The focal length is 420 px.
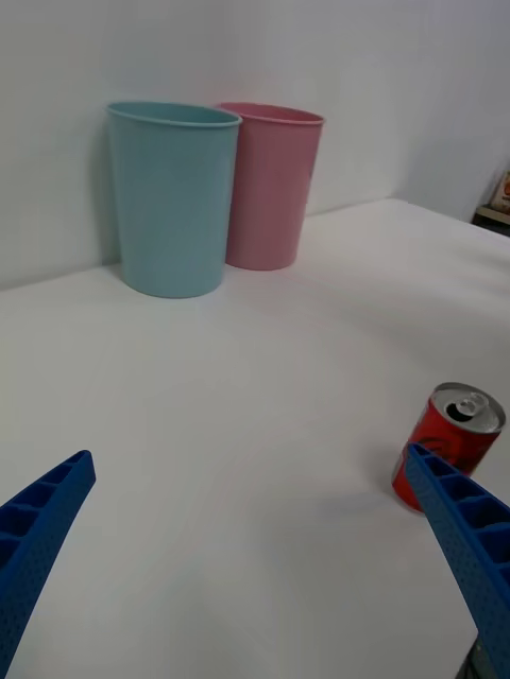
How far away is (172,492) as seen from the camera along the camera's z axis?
0.33m

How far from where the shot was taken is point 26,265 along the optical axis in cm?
56.0

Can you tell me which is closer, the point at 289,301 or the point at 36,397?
the point at 36,397

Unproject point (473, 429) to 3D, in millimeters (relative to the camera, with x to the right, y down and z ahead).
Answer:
(150, 60, 283)

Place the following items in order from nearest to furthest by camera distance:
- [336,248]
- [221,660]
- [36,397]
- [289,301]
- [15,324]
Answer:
1. [221,660]
2. [36,397]
3. [15,324]
4. [289,301]
5. [336,248]

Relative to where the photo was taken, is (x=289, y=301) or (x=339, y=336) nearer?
(x=339, y=336)

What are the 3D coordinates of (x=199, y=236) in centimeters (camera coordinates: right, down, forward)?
(-7.0, -13.7, 53.8)

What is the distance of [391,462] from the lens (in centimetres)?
38.0

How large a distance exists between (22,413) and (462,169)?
1.43 m

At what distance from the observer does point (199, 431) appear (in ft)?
1.27

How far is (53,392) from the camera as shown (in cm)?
41.2

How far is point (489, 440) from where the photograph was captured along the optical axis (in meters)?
0.28

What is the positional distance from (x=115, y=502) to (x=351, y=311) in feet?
1.35

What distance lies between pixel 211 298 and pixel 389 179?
28.33 inches

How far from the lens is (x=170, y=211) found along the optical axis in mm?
508

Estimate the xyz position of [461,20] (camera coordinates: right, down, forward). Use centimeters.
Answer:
(46.8, -72.3, 93.1)

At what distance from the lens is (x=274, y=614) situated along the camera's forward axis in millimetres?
265

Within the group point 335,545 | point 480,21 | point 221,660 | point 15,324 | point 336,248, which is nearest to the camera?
point 221,660

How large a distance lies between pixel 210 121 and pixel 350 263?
32.9 cm

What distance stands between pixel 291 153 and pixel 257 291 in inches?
7.80

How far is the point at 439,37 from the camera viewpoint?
907 mm

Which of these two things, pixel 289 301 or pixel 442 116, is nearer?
pixel 289 301

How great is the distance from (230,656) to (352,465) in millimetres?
181
